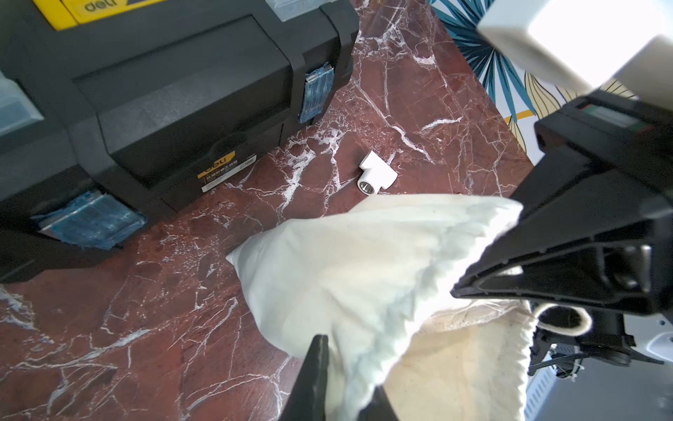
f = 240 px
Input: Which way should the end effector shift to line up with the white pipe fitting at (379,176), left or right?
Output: right
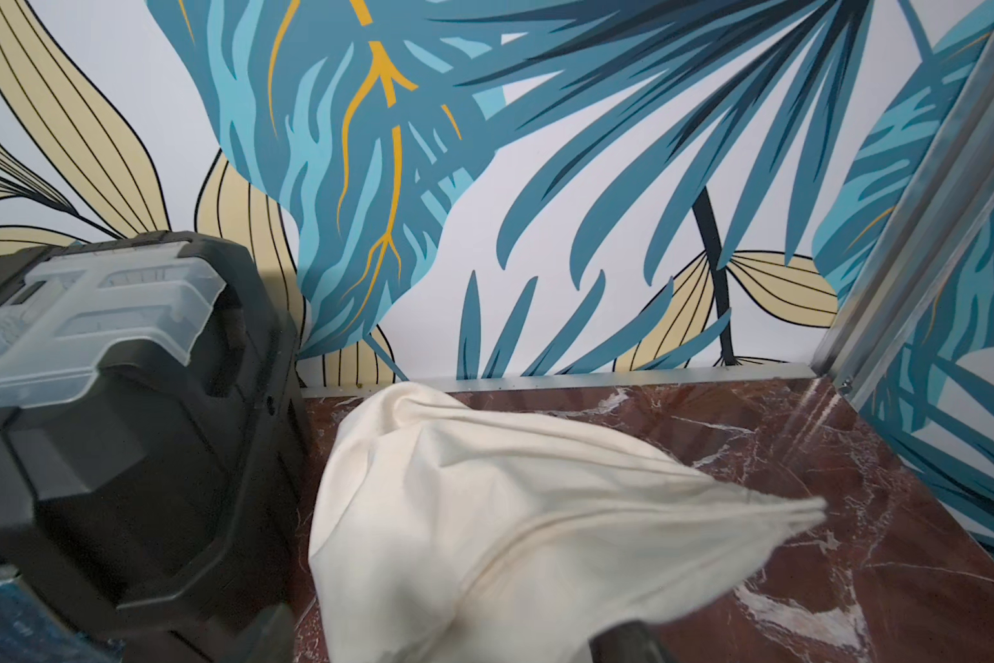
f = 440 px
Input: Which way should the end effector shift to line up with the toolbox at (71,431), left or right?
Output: left
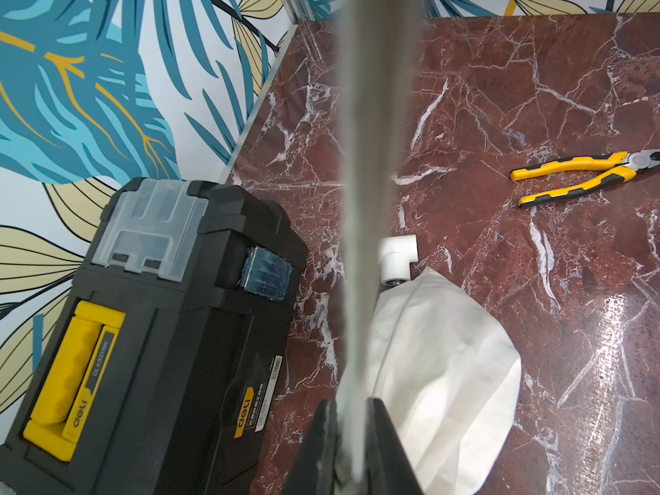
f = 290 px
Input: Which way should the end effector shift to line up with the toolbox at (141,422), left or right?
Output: left
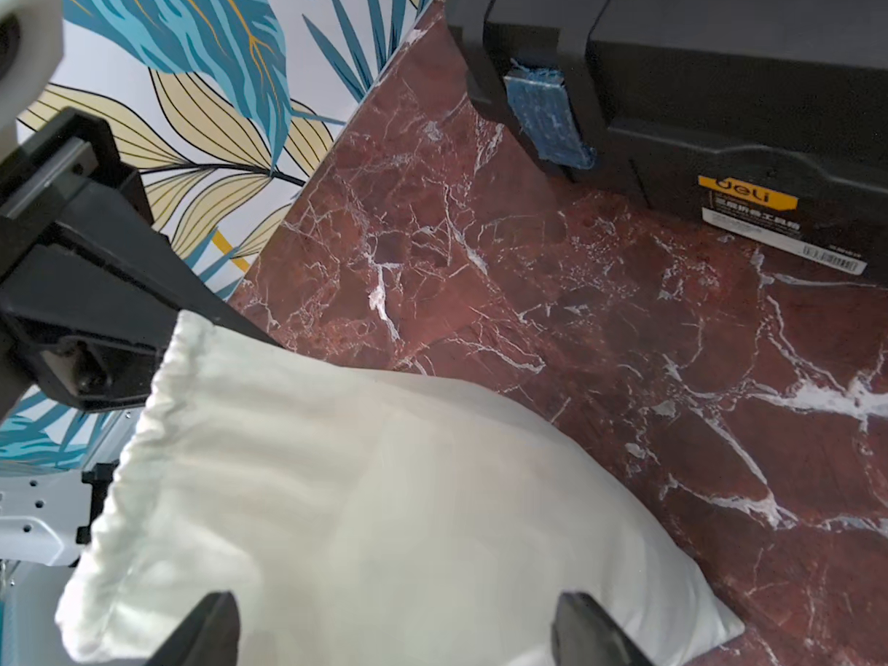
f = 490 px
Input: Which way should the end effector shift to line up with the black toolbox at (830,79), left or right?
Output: right
